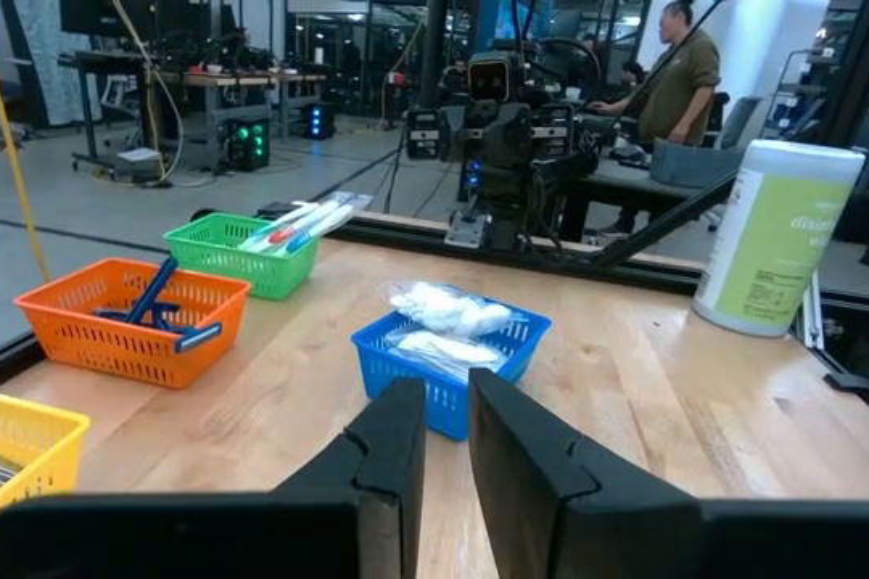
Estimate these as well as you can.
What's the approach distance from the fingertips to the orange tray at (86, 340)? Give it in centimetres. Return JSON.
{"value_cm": 26.4}
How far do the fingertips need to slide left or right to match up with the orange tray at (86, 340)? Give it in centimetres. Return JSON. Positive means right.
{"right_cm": -24.8}
